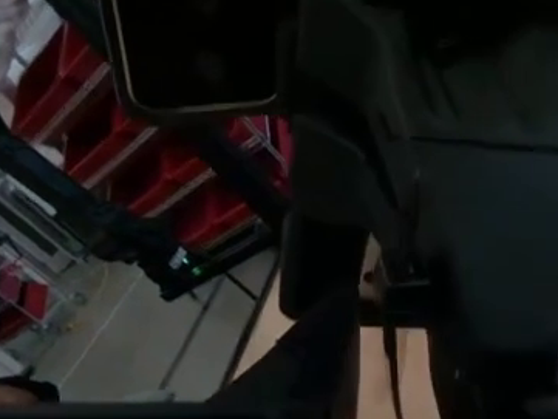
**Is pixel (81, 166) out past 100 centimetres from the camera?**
yes

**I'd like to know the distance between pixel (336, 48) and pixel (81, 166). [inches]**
97.1 inches or so.

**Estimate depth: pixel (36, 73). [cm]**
I'd say 244.4 centimetres.

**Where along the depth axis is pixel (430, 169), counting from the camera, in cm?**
Maybe 8.1 centimetres.

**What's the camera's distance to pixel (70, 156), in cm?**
I'd say 249.2 centimetres.

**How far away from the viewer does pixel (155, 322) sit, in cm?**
About 316.6 centimetres.

